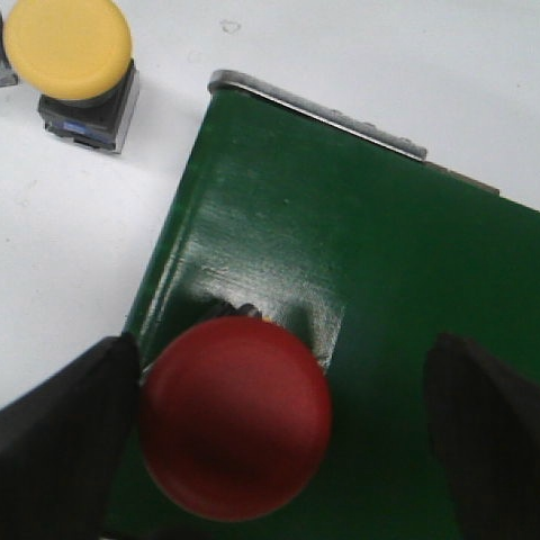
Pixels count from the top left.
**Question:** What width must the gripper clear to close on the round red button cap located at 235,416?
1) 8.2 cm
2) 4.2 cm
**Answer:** 2

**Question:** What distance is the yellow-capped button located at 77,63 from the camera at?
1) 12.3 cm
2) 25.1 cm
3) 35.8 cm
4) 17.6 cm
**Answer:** 4

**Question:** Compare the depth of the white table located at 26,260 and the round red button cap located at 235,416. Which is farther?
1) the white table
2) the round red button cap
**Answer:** 1

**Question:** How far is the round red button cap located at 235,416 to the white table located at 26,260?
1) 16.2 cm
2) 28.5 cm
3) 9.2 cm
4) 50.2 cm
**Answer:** 1

